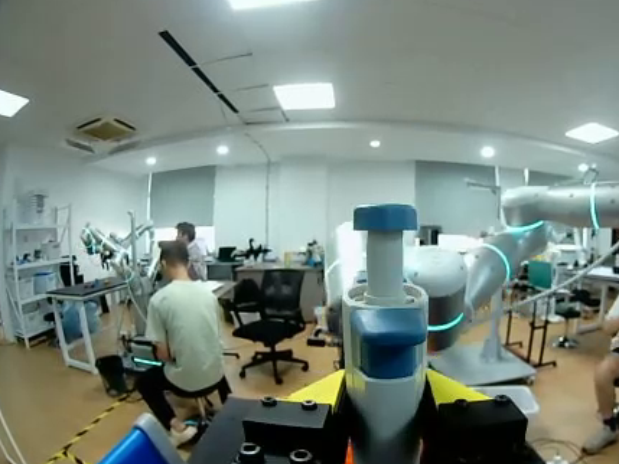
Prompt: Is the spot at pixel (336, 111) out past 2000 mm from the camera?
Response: Yes

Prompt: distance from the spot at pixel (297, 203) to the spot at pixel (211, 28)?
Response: 370.7 cm

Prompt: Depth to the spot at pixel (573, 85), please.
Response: 183.3 cm

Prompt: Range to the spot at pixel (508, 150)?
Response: 398.6 cm

